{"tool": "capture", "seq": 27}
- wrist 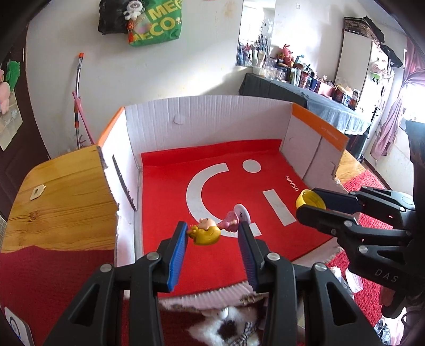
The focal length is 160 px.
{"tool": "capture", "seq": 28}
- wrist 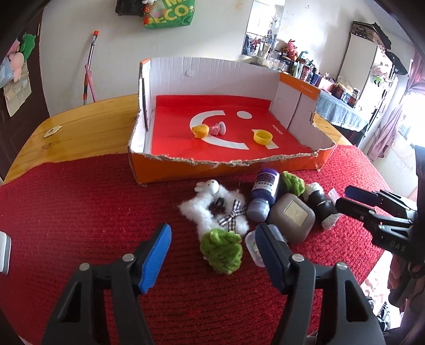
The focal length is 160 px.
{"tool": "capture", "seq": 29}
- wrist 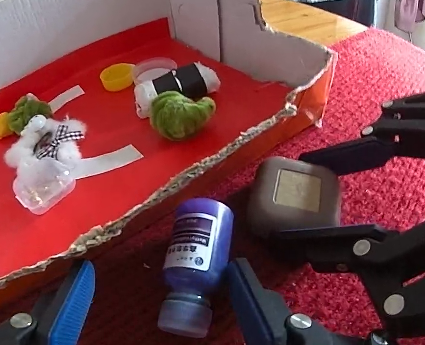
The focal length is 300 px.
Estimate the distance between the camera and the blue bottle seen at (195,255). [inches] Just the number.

4.4

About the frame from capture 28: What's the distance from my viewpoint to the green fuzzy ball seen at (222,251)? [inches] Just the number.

4.3

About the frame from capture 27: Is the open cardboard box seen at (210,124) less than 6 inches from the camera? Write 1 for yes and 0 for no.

0

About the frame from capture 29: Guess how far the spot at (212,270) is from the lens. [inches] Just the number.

4.4

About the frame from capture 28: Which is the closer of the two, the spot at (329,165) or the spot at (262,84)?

spot at (329,165)

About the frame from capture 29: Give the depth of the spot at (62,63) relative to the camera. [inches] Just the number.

9.8

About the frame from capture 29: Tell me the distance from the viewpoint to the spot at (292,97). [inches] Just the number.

5.2

